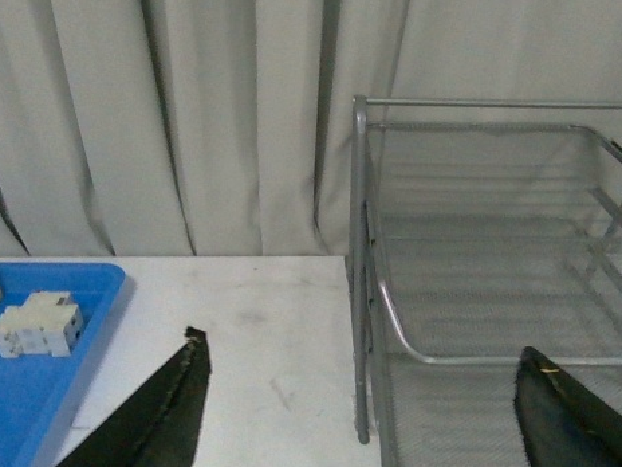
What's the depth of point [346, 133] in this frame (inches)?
Point [346, 133] sits about 22.6 inches away.
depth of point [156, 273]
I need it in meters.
About 0.668 meters.
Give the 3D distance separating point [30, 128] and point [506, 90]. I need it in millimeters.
My estimate is 508 millimeters.
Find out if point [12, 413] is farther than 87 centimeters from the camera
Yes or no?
no
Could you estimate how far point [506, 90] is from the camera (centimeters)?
55.1 centimeters, roughly.
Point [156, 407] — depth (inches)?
It's roughly 3.1 inches from the lens.
